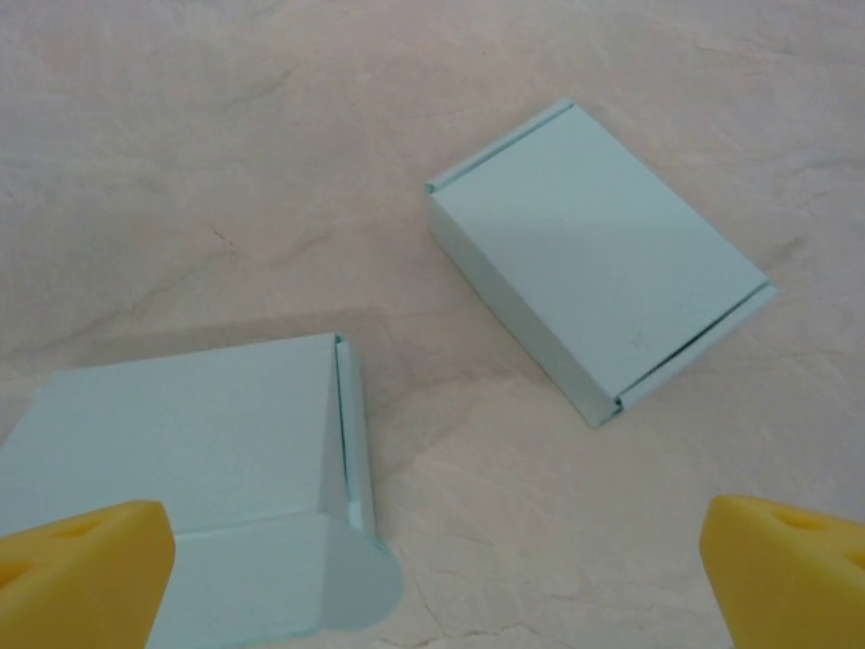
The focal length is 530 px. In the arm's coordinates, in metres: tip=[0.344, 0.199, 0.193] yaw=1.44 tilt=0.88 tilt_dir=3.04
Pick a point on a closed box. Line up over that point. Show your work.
Closed box: at (602, 257)
Spot straight below the gripper: (446, 549)
Error right in the picture ≈ 0.080 m
Error up in the picture ≈ 0.134 m
Picture right, in the arm's axes = (cos(yaw), sin(yaw)) = (cos(1.44), sin(1.44)) = (0.130, 0.991)
Picture up, in the arm's axes = (-sin(yaw), cos(yaw)) = (-0.991, 0.130)
Move = error right * picture right + error up * picture up = 0.080 * (0.130, 0.991) + 0.134 * (-0.991, 0.130) = (-0.122, 0.097) m
Target = tip + move = (0.344, 0.199) + (-0.122, 0.097) = (0.222, 0.296) m
Distance to move = sqrt((-0.122)^2 + 0.097^2) = 0.156 m
Lined up already (within 0.02 m)? 0.156 >= 0.02, so no
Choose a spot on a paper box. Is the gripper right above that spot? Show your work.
Paper box: at (203, 446)
Spot straight below the gripper: (446, 549)
Error right in the picture ≈ -0.096 m
Error up in the picture ≈ 0.037 m
Picture right, in the arm's axes = (cos(yaw), sin(yaw)) = (cos(1.44), sin(1.44)) = (0.130, 0.991)
Picture up, in the arm's axes = (-sin(yaw), cos(yaw)) = (-0.991, 0.130)
Move = error right * picture right + error up * picture up = -0.096 * (0.130, 0.991) + 0.037 * (-0.991, 0.130) = (-0.049, -0.090) m
Target = tip + move = (0.344, 0.199) + (-0.049, -0.090) = (0.295, 0.109) m
Distance to move = sqrt((-0.049)^2 + (-0.090)^2) = 0.102 m
Lined up (within 0.02 m)? 0.102 >= 0.02, so no
